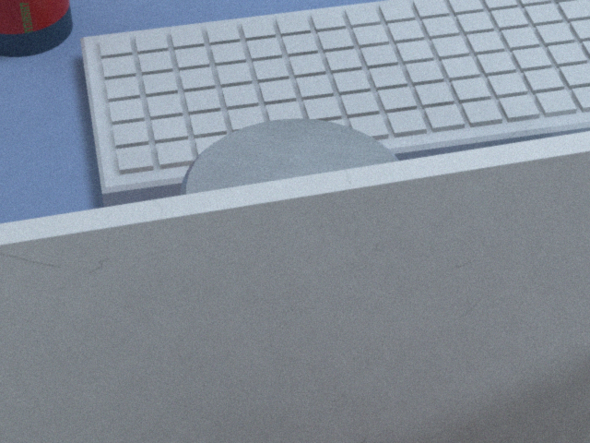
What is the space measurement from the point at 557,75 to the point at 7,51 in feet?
0.96

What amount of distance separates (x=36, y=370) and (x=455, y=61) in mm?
417

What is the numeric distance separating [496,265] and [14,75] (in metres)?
0.44

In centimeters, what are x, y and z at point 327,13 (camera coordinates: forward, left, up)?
(75.8, -1.8, 11.2)

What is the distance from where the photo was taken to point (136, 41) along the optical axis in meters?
0.74

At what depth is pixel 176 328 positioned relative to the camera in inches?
13.89

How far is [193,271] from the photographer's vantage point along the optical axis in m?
0.34

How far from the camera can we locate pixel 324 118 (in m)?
0.69

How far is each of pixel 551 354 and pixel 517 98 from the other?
0.32 metres

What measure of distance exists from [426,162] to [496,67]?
1.271 ft

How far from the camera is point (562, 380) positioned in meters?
0.40

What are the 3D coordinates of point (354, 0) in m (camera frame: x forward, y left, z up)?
(0.798, -0.034, 0.125)

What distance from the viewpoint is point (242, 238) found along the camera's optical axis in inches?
13.31

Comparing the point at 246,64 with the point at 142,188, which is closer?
the point at 142,188

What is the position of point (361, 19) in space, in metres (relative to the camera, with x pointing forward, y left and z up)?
(0.752, -0.036, 0.108)

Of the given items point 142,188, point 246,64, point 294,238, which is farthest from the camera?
point 246,64

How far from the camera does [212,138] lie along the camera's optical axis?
0.68m

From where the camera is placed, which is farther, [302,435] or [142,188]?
[142,188]

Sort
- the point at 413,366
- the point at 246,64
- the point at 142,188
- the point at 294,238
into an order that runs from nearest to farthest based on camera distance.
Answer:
the point at 294,238, the point at 413,366, the point at 142,188, the point at 246,64

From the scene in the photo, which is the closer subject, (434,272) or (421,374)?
(434,272)

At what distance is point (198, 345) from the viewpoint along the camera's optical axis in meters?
0.36

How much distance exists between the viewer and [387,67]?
2.360 feet

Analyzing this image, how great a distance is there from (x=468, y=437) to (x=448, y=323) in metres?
0.05
